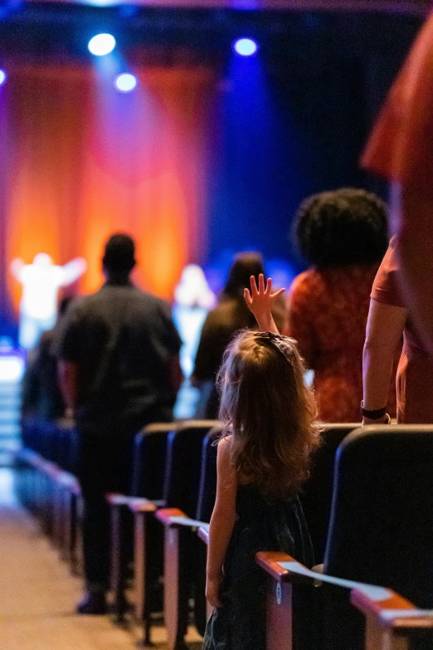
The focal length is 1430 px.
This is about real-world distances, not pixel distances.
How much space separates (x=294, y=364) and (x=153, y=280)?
45.7 feet

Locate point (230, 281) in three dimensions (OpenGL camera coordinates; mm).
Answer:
(55, 172, -5687)

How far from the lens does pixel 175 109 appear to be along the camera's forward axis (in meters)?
16.9

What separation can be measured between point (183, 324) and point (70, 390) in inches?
410

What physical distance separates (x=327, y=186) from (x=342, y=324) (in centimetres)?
1312

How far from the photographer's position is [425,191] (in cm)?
137

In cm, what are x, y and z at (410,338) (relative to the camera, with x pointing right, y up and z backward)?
(41, -3, -303)

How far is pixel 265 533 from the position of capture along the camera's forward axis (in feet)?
10.1

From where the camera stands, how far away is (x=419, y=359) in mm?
2975

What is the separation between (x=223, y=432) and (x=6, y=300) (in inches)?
521

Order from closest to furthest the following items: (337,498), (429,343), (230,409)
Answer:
1. (429,343)
2. (337,498)
3. (230,409)

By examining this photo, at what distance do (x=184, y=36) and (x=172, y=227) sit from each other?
2332mm

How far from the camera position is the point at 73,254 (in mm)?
16875

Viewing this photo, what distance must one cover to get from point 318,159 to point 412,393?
14262mm

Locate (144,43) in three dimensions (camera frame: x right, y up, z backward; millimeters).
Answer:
(-799, 3131, -15891)

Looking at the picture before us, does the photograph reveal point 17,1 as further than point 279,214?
No

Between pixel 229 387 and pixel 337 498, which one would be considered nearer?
pixel 337 498

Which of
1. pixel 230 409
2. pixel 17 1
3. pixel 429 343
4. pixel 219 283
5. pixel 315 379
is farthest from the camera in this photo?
pixel 219 283

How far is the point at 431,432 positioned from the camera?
8.31ft

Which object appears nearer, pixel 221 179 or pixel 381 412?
pixel 381 412

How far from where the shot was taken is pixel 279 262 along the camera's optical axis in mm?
16808

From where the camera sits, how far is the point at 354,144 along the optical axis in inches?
670

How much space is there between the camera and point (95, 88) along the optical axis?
1662 cm
